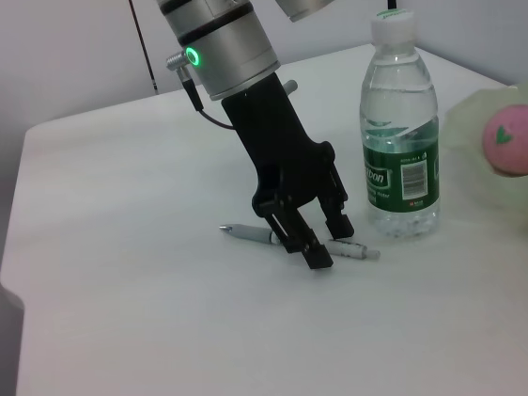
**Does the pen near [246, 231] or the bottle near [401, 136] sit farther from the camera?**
pen

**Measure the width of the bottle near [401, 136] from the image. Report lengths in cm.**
5.8

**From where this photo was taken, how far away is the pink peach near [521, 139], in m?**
0.504

